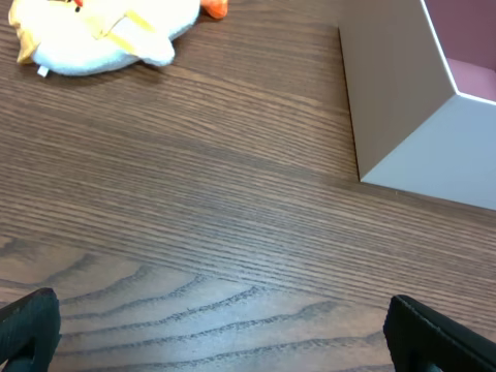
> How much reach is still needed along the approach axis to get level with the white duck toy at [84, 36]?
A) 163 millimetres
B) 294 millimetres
A
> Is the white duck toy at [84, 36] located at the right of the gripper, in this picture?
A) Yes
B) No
B
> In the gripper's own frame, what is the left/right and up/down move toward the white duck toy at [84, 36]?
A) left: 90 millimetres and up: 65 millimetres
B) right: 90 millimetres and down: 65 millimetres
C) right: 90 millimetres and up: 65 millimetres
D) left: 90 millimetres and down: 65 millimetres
A
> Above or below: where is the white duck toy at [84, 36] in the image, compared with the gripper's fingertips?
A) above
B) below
A
